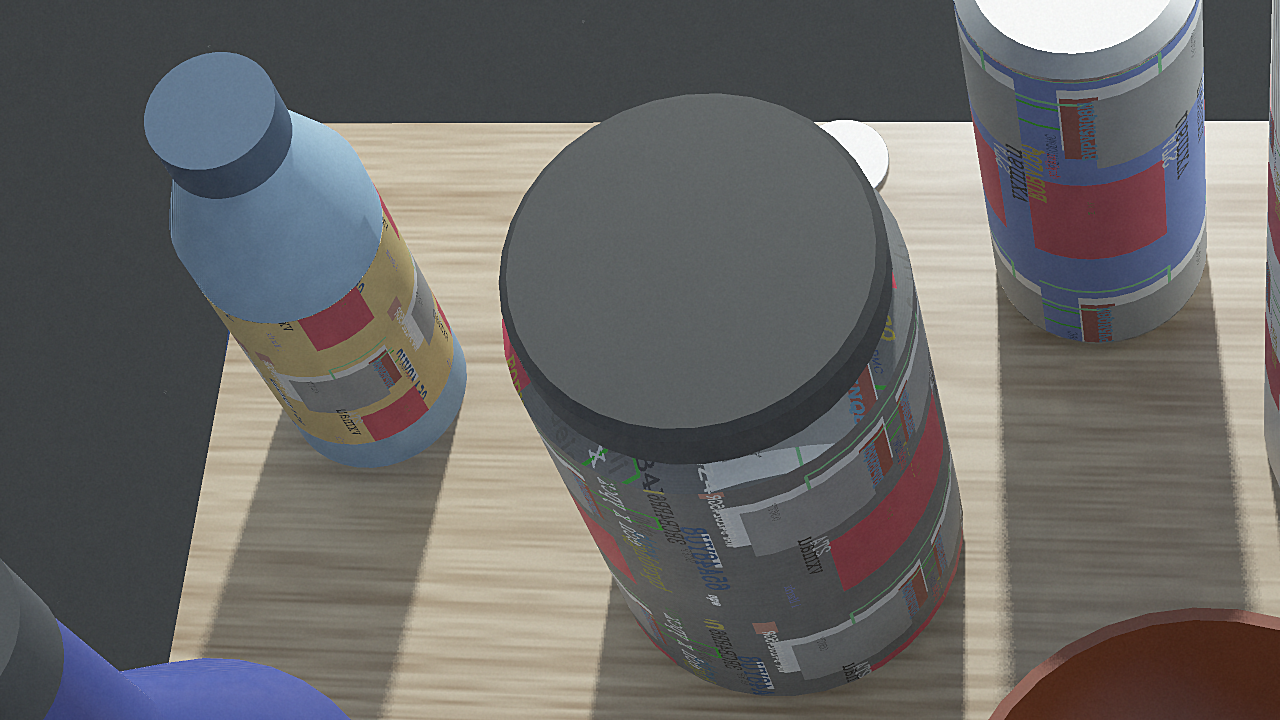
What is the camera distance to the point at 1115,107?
613mm

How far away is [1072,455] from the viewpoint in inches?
27.76

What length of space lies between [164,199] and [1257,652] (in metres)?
1.161

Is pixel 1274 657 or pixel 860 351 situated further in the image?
pixel 1274 657

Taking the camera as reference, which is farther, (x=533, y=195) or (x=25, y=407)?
(x=25, y=407)

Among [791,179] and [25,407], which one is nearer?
[791,179]

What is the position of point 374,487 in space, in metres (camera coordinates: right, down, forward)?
(-0.068, 0.033, 0.737)

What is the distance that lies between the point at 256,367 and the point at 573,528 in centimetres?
8.9

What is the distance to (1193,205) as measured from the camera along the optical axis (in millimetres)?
676

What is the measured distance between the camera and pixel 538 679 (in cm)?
70.5

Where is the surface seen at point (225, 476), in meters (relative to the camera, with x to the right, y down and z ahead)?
(-0.108, 0.030, 0.747)

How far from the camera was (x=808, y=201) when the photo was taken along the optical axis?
1.900 ft

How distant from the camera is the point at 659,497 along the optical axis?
58.2 cm

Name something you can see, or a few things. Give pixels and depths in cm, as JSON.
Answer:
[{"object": "bottle", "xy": [304, 264], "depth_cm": 65.0}]

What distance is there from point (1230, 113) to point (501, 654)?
39.08 inches

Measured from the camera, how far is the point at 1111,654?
651 mm

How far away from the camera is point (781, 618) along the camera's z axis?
64.0 centimetres

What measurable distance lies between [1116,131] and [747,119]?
87 millimetres
